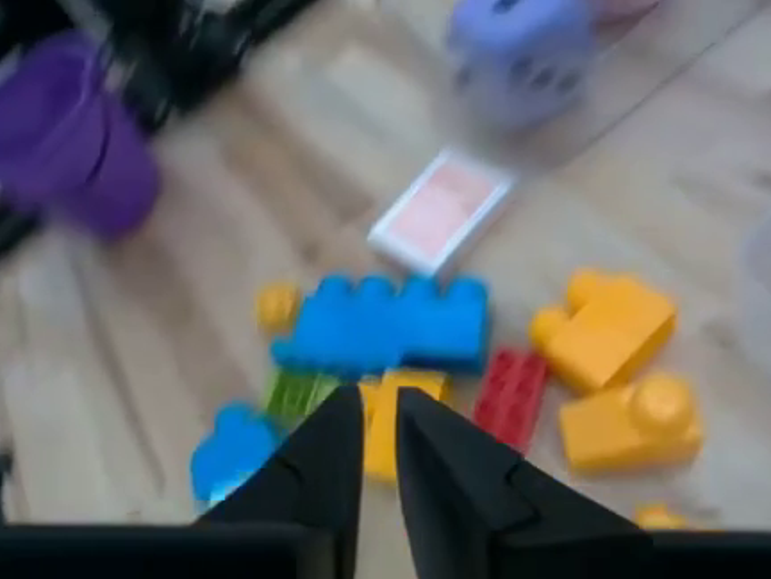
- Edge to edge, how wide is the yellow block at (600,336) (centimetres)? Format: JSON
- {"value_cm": 6.8}
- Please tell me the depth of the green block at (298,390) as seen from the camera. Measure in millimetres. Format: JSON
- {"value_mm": 393}
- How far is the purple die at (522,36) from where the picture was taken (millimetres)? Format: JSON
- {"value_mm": 380}
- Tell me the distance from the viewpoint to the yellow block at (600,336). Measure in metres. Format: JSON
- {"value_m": 0.320}
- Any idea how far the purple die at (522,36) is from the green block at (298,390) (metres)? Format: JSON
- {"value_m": 0.277}
